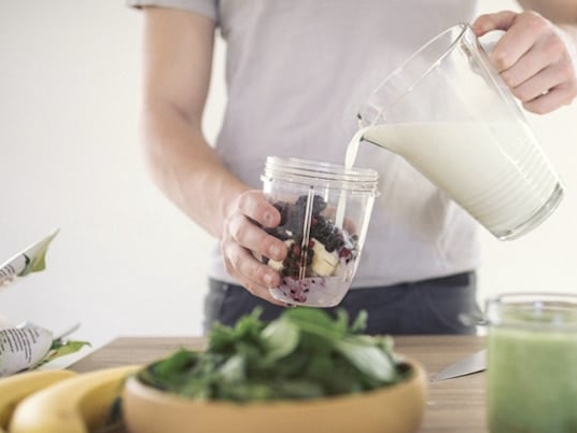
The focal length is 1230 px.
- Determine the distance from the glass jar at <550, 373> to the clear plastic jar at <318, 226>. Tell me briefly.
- I'd say 37 cm.
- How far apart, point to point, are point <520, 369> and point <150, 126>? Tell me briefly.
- About 81 cm, straight-line.
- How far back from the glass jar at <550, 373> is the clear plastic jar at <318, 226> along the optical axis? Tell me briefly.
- It's 29 cm deeper.
